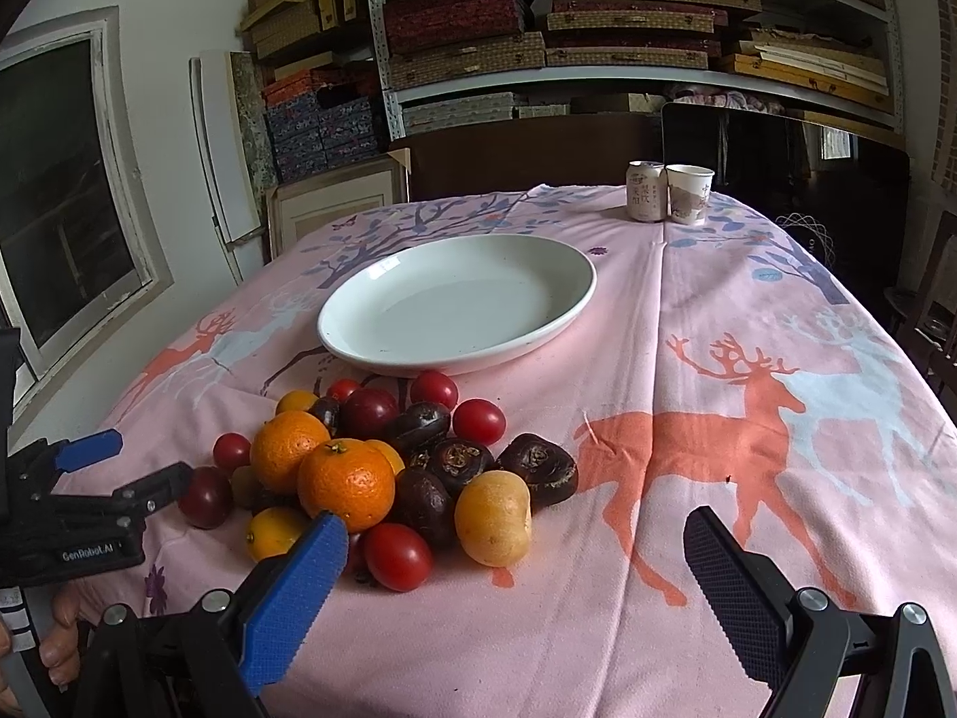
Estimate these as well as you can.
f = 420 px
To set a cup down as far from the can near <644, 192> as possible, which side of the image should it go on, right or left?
Left
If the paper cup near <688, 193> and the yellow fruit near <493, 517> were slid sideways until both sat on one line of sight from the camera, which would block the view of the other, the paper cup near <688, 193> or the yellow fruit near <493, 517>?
The yellow fruit
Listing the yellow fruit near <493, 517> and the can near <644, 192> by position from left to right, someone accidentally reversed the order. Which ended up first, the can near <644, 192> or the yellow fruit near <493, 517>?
The can
